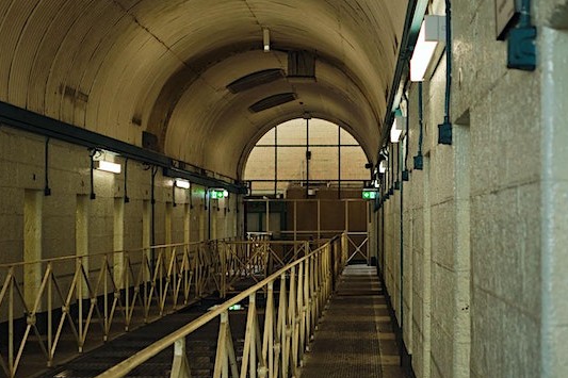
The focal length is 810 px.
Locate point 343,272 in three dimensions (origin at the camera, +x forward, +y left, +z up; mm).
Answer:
(21504, -1595, -2222)

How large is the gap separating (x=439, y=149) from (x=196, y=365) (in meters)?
4.85

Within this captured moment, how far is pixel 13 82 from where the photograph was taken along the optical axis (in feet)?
31.2

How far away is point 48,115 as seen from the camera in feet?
34.7

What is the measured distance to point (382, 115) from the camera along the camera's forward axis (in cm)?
1349

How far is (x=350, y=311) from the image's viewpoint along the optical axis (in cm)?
1239

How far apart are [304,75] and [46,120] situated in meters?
7.24

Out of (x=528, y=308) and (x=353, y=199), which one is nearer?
(x=528, y=308)

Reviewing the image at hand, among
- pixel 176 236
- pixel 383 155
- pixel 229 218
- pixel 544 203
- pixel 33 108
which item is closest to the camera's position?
pixel 544 203

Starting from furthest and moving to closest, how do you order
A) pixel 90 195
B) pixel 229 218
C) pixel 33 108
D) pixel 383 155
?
pixel 229 218 > pixel 383 155 > pixel 90 195 > pixel 33 108

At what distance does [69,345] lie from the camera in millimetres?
9545

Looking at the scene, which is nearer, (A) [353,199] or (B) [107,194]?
(B) [107,194]

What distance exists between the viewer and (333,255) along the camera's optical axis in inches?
616

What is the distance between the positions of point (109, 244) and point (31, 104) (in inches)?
159

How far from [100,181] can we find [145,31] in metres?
2.48

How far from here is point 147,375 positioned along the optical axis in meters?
7.98

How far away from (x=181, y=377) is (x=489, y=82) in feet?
5.21

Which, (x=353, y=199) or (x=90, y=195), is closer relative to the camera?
(x=90, y=195)

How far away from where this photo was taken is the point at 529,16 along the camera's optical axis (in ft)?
7.01

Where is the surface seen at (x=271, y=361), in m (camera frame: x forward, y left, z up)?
(5.66, 0.09, -1.21)

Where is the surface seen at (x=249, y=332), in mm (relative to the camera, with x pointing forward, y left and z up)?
(4838, 204, -862)

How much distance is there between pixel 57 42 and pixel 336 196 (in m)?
17.4

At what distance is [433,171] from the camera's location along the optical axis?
4765 mm
